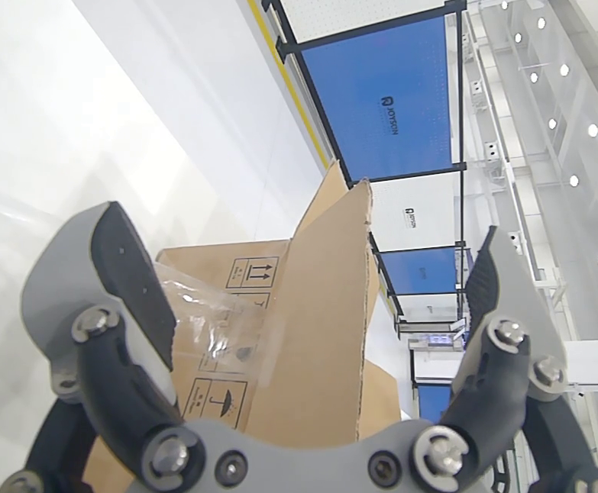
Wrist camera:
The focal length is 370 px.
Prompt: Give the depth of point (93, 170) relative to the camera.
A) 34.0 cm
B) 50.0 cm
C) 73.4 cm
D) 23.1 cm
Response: A)

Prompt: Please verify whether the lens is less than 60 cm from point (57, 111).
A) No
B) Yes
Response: B)

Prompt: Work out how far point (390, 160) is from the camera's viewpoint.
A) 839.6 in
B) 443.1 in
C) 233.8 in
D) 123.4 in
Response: D)

